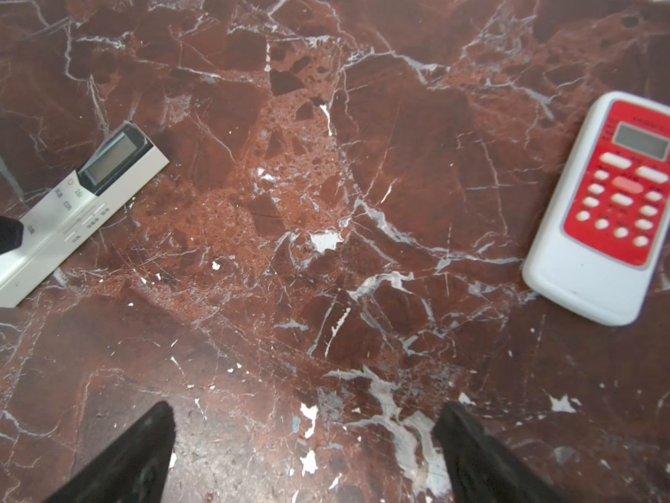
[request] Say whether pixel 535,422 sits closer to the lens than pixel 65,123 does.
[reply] Yep.
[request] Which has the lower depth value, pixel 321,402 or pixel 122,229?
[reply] pixel 321,402
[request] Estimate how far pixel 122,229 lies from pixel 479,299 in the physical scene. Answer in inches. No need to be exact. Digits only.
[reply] 10
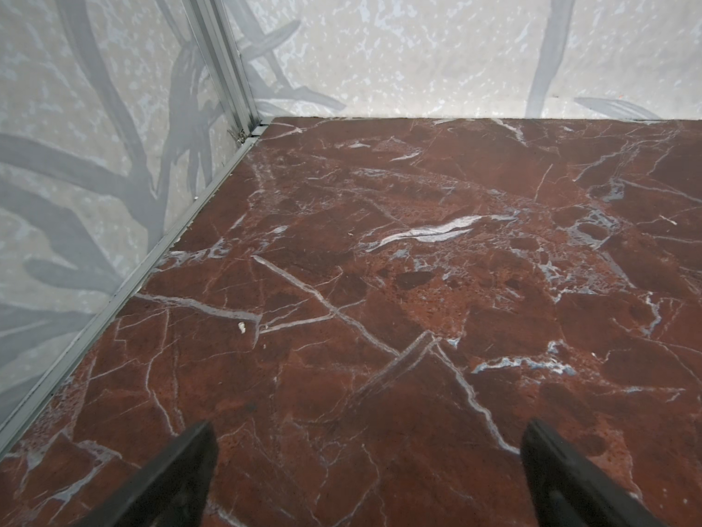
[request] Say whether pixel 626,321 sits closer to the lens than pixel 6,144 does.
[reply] Yep.
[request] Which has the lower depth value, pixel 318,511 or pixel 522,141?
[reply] pixel 318,511
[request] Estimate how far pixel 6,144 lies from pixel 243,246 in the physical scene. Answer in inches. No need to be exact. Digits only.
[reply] 7
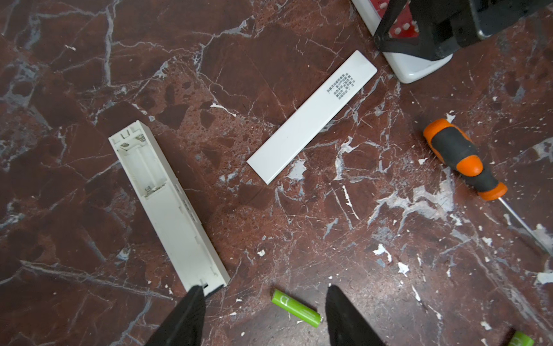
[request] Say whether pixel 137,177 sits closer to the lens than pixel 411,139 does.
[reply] Yep.
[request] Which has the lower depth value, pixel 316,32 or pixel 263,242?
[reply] pixel 263,242
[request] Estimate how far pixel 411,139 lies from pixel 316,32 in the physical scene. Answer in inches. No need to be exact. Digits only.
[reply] 5
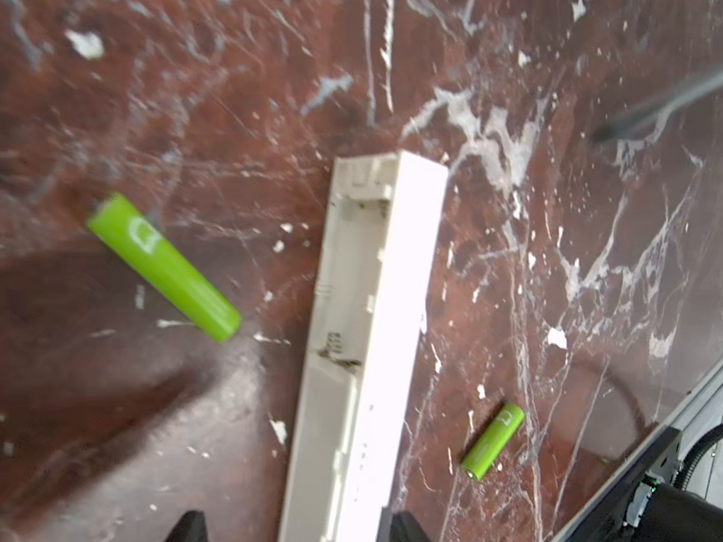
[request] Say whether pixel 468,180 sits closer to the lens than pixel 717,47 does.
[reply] Yep.
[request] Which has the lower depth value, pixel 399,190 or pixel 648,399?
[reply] pixel 399,190
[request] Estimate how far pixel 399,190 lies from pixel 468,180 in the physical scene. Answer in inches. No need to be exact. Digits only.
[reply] 3
